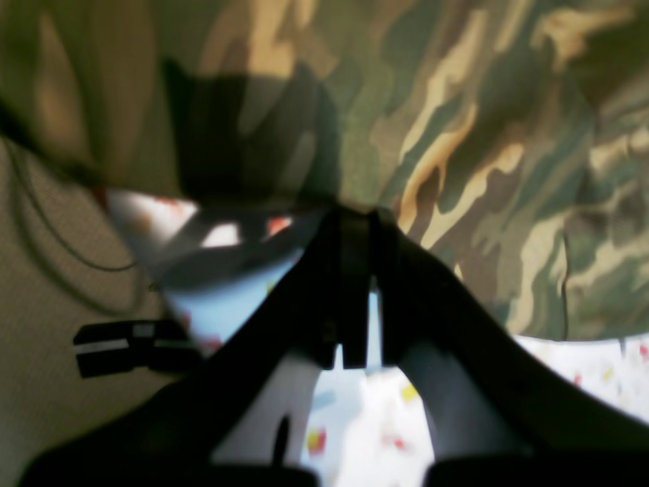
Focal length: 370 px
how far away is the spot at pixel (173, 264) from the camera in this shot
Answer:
11.5 cm
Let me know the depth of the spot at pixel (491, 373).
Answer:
5.5 cm
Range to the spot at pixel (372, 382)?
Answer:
14.7 cm
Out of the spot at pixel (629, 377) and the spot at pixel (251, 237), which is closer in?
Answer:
the spot at pixel (251, 237)
